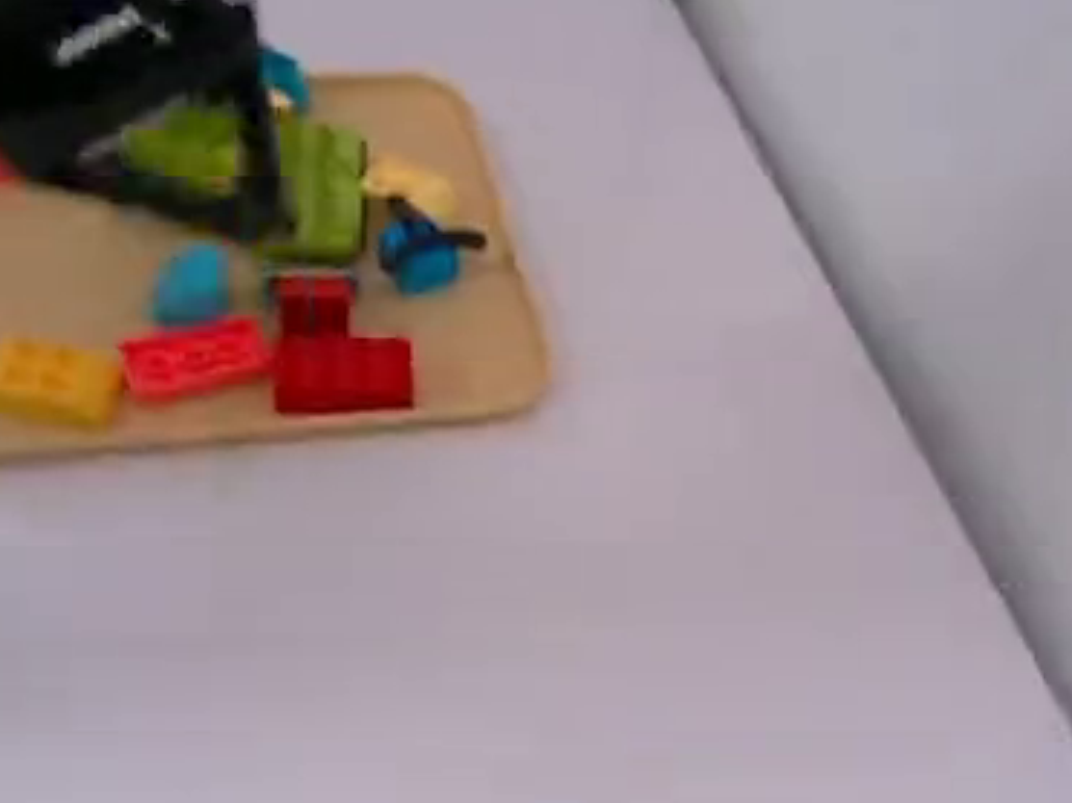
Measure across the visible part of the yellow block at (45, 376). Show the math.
Real size ≈ 3.6 cm
Edge pixels: (38, 421), (51, 344)
Apparent size = √((51 − 38)² + (421 − 344)²) = 78 px
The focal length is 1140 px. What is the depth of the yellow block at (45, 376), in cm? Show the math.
Distance from the camera = focal length × real size ÷ apparent size = 1140 × 3.6 ÷ 78 = 52.6 cm
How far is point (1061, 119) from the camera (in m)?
0.493
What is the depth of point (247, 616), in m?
0.459
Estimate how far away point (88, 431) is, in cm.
49.5
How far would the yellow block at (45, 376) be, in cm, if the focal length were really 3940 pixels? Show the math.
Distance from the camera = focal length × real size ÷ apparent size = 3940 × 3.6 ÷ 78 = 181.8 cm
